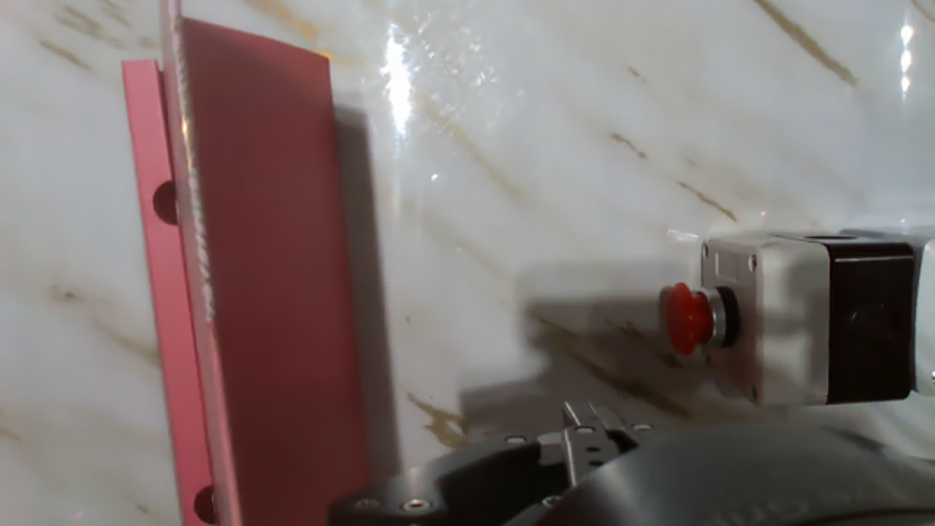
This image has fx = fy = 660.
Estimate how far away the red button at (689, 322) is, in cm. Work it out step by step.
True size ≈ 3.1 cm
Endpoints: (689, 290), (689, 354)
Apparent size = 354 − 290 = 64 px
Distance = focal length × true size ÷ apparent size = 660 × 3.1 ÷ 64 = 32.0 cm
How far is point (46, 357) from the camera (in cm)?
35.8
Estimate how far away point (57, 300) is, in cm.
35.5
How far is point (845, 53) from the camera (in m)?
0.345
